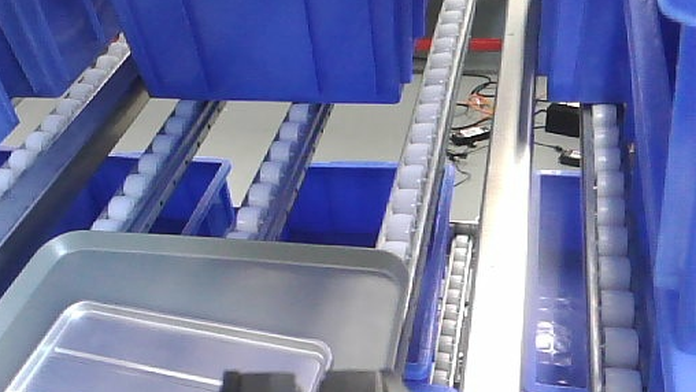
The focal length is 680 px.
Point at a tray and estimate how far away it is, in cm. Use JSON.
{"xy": [123, 381], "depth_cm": 50.7}
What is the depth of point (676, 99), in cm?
24.5
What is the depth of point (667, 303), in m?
0.296
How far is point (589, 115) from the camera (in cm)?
69.1
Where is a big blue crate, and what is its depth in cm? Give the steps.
Position in the image: (296, 14)
Endpoints: (118, 14), (422, 14)
Apparent size = 422 - 118 = 304 px
True size: about 33.8 cm
Distance from the camera = focal length * true size / apparent size = 680 * 33.8 / 304 = 75.6 cm
